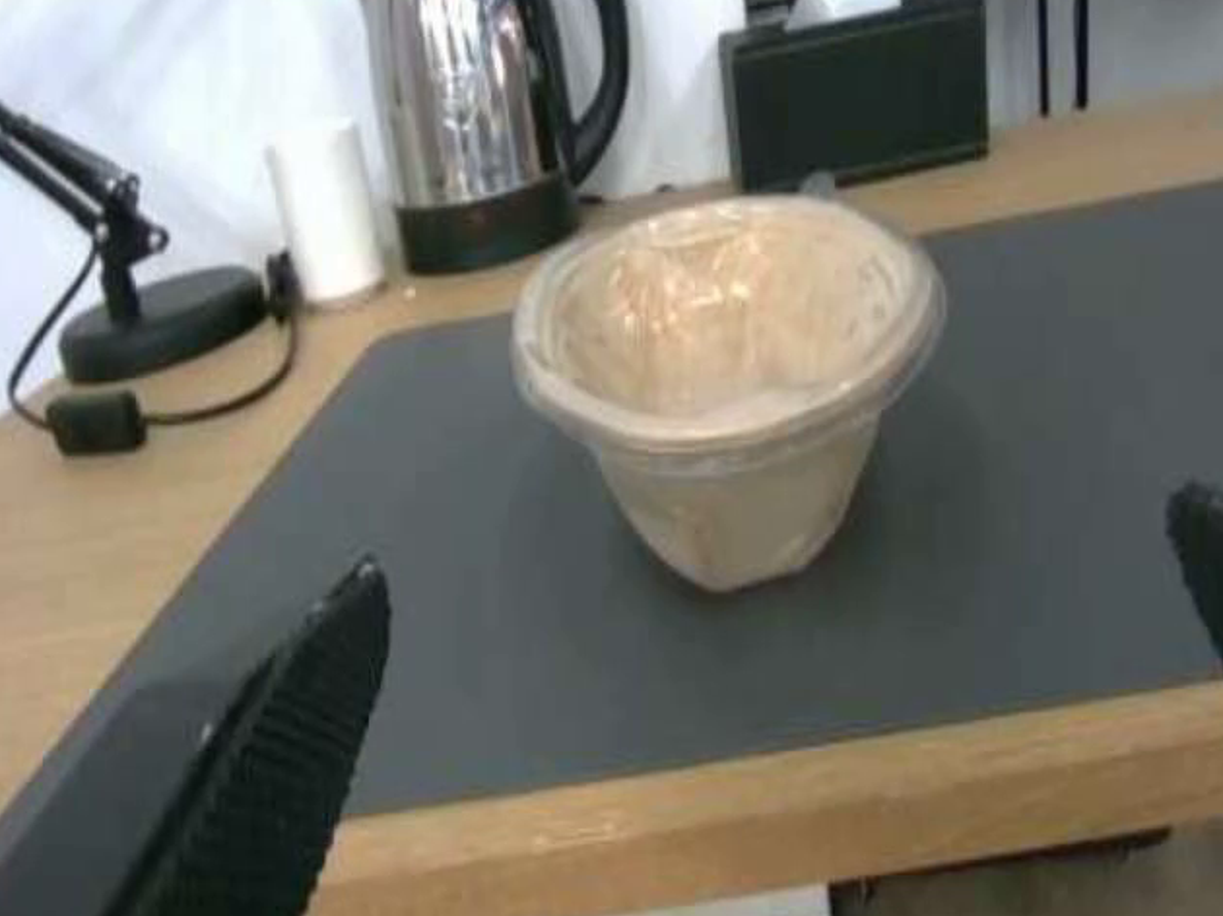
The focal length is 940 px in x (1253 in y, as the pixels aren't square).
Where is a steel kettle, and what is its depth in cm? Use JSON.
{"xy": [492, 152], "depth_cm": 71.3}
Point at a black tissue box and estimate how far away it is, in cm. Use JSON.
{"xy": [872, 94], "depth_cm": 72.4}
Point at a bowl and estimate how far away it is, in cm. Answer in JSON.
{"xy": [725, 346], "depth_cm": 40.5}
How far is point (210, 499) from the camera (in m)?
0.455
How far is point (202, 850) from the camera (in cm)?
7.8
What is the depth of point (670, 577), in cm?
32.2
